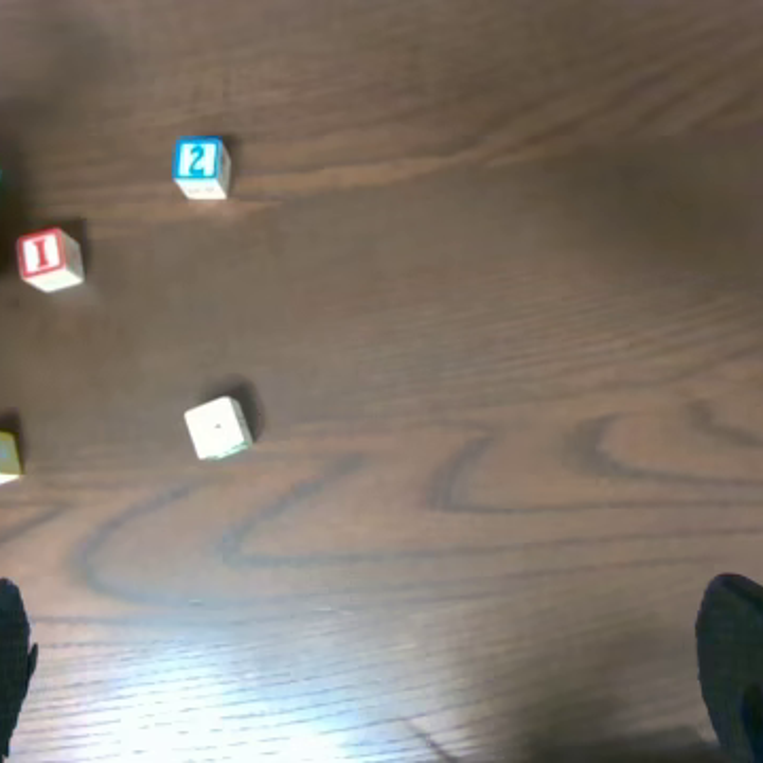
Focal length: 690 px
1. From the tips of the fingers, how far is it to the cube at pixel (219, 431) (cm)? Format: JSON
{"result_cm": 33.8}
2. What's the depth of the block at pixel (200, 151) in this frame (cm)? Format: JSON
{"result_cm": 45.5}
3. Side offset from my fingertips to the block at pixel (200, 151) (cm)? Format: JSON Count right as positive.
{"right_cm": -10.3}
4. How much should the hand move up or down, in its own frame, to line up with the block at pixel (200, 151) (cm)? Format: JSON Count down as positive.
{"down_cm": -1.9}
